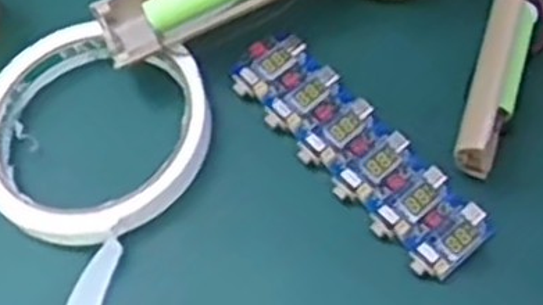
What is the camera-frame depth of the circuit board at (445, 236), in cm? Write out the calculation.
Edge pixels: (478, 205), (412, 272)
Real size parallel to the image plane ~ 3.5 cm
Apparent size = sqrt((478 - 412)**2 + (272 - 205)**2) = 94 px
Focal length ~ 1000 px
Depth = focal length * real size / apparent size = 1000 * 3.5 / 94 = 37.2 cm
